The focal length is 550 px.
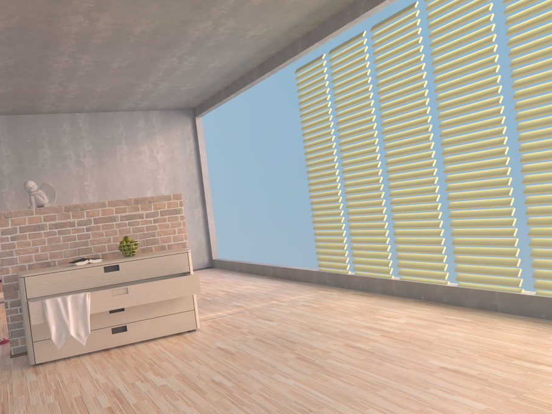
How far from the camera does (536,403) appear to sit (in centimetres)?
209

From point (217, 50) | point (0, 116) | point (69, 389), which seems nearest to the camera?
point (69, 389)

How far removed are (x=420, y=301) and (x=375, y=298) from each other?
0.43 metres

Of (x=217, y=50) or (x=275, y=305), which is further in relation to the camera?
(x=217, y=50)

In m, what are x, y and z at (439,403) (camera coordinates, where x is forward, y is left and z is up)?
(2.20, -0.66, -0.80)

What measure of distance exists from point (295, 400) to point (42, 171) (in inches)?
242

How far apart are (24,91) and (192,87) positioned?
197cm

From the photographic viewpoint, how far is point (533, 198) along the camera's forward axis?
331 cm

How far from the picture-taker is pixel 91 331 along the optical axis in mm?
3715

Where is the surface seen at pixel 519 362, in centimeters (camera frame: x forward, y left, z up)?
(258, -115, -73)

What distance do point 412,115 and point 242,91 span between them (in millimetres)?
3194

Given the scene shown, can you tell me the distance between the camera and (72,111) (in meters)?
7.53

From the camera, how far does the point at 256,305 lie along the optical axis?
4.83 m

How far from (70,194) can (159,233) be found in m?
3.71

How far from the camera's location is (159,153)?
8.17 m

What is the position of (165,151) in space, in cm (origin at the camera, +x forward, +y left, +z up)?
(821, 167, 83)

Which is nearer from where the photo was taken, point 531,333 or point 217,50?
point 531,333

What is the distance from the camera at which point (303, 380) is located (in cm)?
267

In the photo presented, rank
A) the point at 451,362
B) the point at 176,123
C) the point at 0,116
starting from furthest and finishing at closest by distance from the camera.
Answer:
the point at 176,123 → the point at 0,116 → the point at 451,362

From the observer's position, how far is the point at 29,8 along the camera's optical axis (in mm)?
3903

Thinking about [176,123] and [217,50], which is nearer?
[217,50]

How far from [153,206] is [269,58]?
8.10ft

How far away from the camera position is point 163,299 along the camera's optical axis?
3.74 metres
